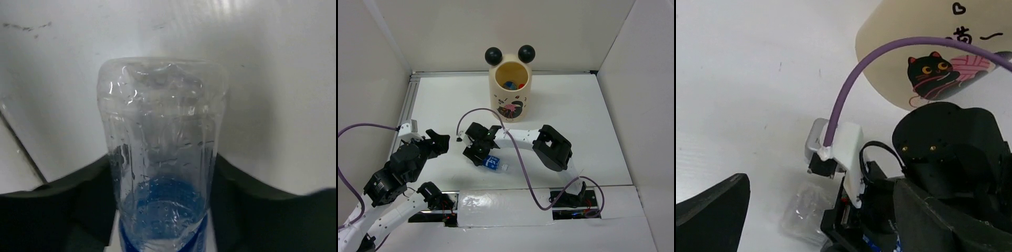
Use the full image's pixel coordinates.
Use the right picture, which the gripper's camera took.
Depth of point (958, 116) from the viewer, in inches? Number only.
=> 8.8
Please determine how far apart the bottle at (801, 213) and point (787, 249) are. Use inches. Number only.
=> 1.9
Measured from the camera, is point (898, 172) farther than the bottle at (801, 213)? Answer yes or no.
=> Yes.
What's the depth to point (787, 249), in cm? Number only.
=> 37.3
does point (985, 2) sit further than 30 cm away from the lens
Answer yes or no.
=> Yes.
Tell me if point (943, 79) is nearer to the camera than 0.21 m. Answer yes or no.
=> No.
